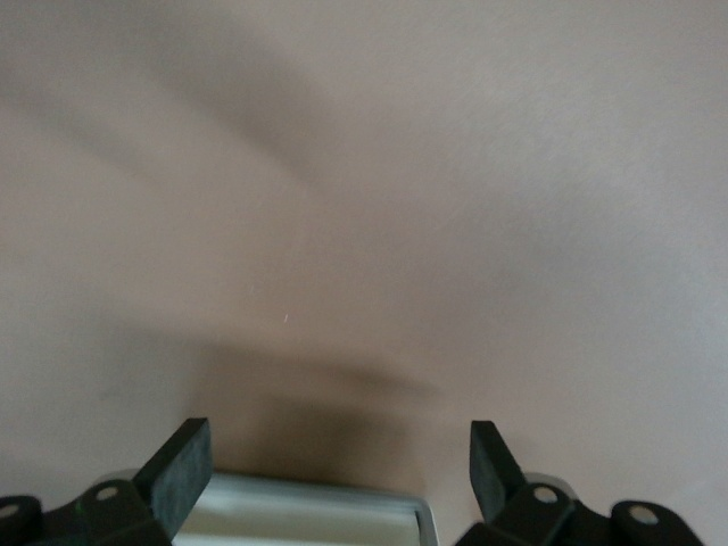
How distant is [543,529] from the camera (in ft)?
0.301

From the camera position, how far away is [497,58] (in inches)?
9.75

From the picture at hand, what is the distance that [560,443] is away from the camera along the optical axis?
0.447 metres

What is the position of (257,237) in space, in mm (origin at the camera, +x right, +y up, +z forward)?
(-76, 28, 304)

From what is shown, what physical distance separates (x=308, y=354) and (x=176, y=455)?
0.242 m

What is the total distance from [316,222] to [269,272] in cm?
5.4

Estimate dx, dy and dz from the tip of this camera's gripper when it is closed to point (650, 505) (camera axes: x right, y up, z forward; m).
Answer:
(0.073, 0.011, -0.067)

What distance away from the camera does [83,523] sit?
95 mm

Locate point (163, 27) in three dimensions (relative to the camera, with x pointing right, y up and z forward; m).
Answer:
(-0.109, 0.133, 0.233)

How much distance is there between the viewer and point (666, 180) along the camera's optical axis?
0.292 meters

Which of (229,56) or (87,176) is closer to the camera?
(229,56)

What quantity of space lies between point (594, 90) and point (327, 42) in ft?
0.521

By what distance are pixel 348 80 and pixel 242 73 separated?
0.196 feet

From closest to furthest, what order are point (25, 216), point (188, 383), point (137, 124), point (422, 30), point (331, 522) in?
1. point (422, 30)
2. point (137, 124)
3. point (25, 216)
4. point (188, 383)
5. point (331, 522)

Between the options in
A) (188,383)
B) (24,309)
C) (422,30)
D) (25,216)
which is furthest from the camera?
(188,383)

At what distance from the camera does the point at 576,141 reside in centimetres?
27.6

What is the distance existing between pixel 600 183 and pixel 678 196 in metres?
0.059

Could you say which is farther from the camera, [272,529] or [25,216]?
[272,529]

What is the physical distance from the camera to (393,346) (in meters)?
0.364

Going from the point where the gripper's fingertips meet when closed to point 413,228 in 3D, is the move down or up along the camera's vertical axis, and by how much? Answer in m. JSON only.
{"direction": "up", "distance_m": 0.097}

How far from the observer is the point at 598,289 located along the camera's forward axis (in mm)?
340

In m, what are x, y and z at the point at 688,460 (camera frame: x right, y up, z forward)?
(0.349, -0.198, 0.474)

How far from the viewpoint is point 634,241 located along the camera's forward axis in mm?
318

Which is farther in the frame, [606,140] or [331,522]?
[331,522]

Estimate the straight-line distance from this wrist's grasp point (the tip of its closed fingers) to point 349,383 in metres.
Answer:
0.225

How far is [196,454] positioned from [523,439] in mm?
385

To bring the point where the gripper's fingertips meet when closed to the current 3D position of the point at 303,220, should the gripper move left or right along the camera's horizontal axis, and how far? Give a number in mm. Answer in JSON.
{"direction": "left", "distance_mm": 33}
